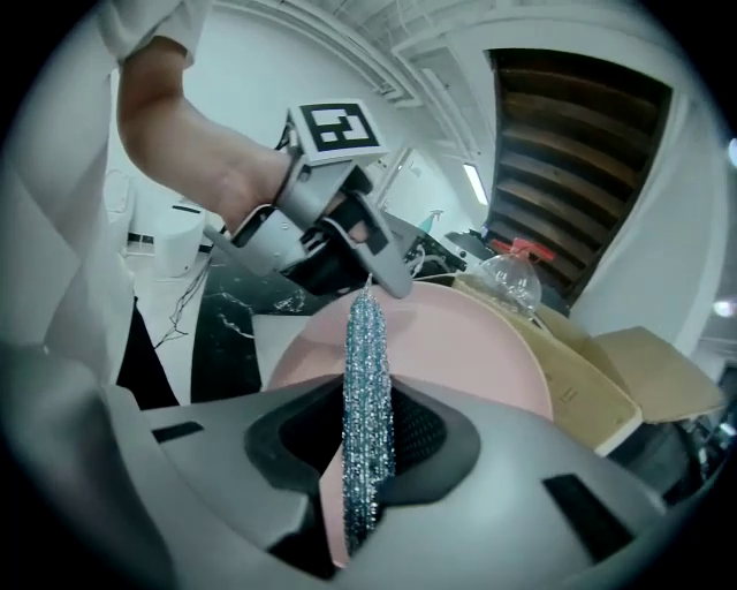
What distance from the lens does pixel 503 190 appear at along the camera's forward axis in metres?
1.369

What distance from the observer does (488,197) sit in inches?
103.34

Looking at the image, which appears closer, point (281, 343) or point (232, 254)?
point (232, 254)

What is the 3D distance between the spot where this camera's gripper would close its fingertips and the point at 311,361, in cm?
6.4

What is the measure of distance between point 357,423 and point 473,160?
3.183 meters

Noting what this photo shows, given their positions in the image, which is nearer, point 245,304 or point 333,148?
point 333,148

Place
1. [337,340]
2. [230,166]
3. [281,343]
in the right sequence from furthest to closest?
1. [281,343]
2. [337,340]
3. [230,166]

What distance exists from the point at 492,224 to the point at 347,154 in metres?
2.440

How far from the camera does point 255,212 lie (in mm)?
111

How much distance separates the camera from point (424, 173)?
2421 millimetres

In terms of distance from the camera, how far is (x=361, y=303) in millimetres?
96

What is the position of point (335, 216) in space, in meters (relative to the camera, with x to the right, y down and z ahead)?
(-0.026, -0.058, 0.127)

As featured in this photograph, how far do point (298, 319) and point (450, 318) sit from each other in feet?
0.936

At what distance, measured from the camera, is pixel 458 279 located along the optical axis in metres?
0.449

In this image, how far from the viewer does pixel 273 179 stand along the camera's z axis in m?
0.103

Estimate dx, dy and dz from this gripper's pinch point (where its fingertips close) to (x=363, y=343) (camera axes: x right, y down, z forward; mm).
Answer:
(4, -27, -23)

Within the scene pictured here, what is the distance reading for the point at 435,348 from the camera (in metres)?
0.182

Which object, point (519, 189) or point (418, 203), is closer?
point (519, 189)

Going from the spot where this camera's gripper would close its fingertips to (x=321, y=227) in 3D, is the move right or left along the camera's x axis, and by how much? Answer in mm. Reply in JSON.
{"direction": "left", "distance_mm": 31}

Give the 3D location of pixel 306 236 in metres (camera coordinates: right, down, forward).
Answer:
(-0.063, -0.056, 0.167)

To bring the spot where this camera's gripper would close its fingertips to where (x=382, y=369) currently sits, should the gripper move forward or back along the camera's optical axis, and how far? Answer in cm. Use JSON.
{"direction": "back", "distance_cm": 2.7}

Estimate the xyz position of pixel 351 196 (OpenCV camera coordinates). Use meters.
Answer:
(-0.014, -0.074, 0.125)

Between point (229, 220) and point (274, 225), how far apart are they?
46 mm

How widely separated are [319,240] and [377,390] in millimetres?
148

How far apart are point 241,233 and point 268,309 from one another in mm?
233

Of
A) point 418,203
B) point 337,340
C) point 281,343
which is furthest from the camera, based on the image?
point 418,203

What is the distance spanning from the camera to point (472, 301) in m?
0.178
